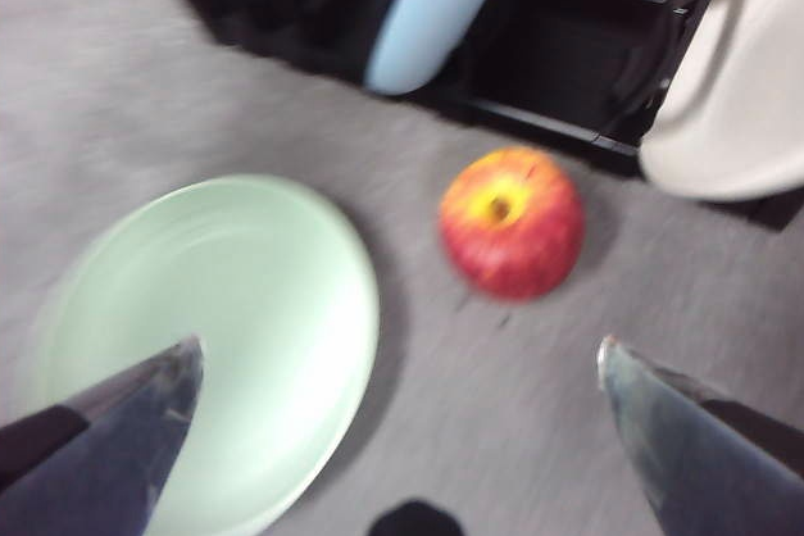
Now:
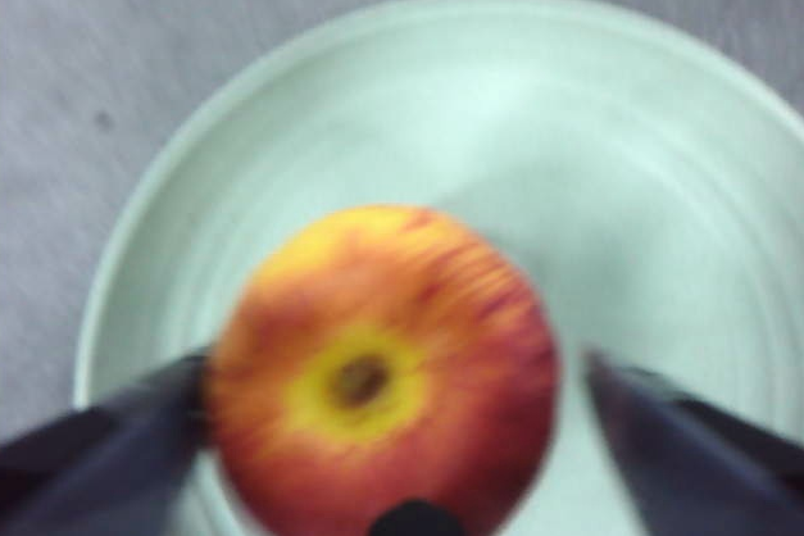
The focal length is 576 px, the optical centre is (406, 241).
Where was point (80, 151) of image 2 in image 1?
[42, 300]
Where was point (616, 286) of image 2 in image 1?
[287, 303]
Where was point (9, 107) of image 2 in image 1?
[8, 287]
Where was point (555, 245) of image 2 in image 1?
[261, 291]
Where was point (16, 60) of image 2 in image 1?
[10, 264]
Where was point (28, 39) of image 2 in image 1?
[16, 252]
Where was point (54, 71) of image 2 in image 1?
[29, 264]
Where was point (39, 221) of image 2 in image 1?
[25, 338]
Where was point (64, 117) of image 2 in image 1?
[35, 285]
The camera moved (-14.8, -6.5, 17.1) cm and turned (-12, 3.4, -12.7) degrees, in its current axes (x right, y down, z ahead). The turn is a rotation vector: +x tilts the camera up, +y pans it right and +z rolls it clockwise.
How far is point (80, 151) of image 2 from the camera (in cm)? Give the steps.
In image 1: (42, 300)
Lens distortion: small
With the camera's turn undone = (42, 300) rotated by (12, -3.4, 12.7) degrees = (-4, 89)
Shift in x = -4 - 80 = -84 px
Pixels from centre = -4 - 406 = -410 px
Depth = (focal length × move right - pixels from centre × move ahead) / shift = (576 × (-14.8) - (-410) × 17.1) / (-84) = (-8524.8 - (-7011)) / (-84) = -1513.8 / (-84) = 18.0 cm
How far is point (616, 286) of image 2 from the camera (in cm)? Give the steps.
In image 1: (287, 303)
Lens distortion: small
With the camera's turn undone = (287, 303) rotated by (12, -3.4, 12.7) degrees = (253, 151)
Shift in x = 253 - 616 = -363 px
Pixels from centre = 253 - 406 = -153 px
Depth = (focal length × move right - pixels from centre × move ahead) / shift = (576 × (-14.8) - (-153) × 17.1) / (-363) = (-8524.8 - (-2616.3)) / (-363) = -5908.5 / (-363) = 16.3 cm
